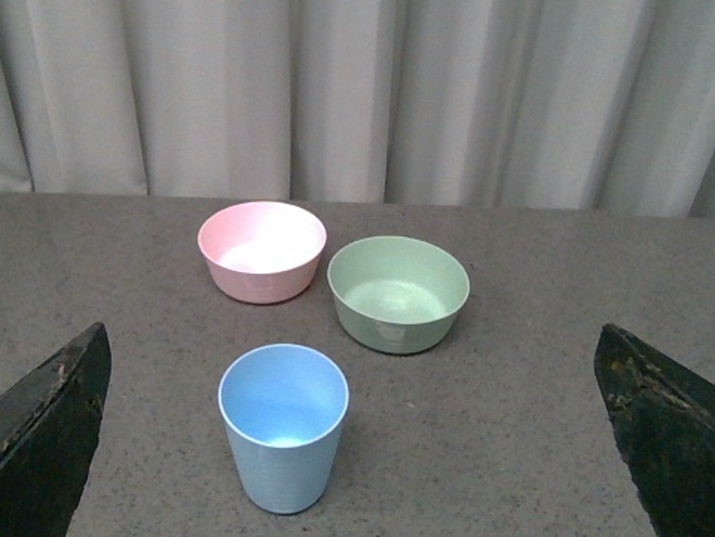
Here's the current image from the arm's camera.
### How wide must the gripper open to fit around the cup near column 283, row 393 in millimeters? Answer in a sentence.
I'd estimate 73 mm.

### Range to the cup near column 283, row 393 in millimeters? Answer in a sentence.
The camera is 394 mm from the cup near column 283, row 393.

